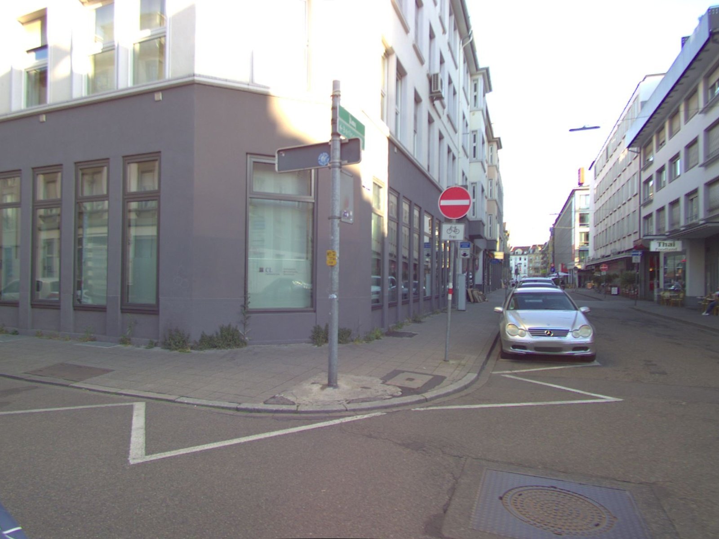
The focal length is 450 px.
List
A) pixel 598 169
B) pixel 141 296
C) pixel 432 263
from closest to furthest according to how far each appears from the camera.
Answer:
pixel 141 296
pixel 432 263
pixel 598 169

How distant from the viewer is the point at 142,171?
31.1 ft

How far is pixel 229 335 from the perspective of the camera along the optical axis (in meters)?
8.64

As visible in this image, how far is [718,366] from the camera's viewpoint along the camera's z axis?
8.80 metres

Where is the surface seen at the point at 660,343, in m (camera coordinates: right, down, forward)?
(7.72, 1.85, 12.06)

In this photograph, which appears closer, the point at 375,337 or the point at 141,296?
the point at 141,296

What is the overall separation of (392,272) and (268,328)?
16.0 feet

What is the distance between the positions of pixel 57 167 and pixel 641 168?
39.9m

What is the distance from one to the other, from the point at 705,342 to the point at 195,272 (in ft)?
43.6

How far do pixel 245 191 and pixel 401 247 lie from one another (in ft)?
18.7

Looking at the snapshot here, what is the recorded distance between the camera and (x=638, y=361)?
8973mm

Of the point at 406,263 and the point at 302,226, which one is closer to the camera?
the point at 302,226

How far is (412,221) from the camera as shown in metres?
14.5

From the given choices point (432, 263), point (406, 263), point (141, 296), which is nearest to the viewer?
point (141, 296)

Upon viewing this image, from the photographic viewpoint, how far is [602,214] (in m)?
56.6

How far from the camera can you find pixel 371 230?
35.0 ft

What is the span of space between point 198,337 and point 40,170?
19.1 ft

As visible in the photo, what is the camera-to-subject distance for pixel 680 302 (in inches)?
1085

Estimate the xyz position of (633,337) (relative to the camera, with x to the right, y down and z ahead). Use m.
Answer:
(7.43, 1.81, 12.73)

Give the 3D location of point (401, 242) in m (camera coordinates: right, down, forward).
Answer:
(1.23, -0.78, 13.28)

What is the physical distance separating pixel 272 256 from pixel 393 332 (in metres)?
4.23

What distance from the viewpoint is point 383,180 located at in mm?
11532

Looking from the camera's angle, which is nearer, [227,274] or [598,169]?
[227,274]
